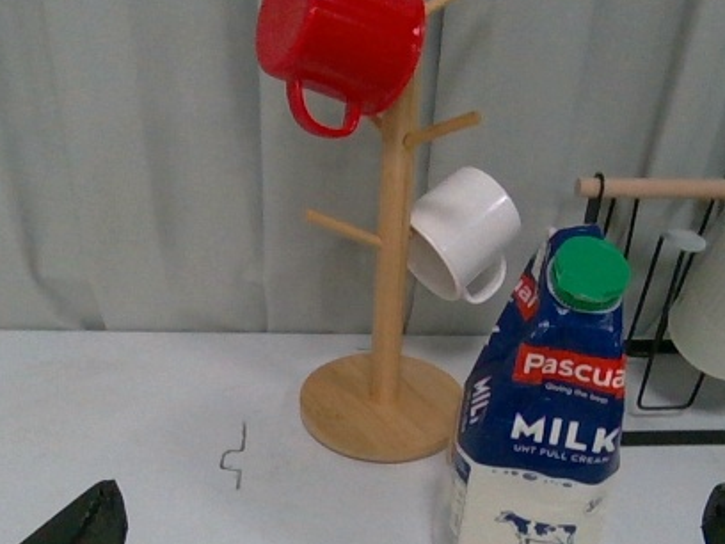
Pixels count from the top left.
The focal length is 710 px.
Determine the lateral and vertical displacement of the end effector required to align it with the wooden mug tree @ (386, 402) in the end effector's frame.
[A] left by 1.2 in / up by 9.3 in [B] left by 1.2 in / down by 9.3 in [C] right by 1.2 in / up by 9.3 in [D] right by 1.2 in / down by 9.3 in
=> D
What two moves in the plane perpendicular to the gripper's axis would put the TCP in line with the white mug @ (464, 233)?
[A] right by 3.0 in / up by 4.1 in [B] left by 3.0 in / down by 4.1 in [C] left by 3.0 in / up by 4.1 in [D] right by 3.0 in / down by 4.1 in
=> D
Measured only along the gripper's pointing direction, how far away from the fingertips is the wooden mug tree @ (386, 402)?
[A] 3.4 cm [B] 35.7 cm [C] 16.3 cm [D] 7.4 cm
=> B
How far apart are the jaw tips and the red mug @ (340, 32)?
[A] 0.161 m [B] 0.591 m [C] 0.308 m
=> C
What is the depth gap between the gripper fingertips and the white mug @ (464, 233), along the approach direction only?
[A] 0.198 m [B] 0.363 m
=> B
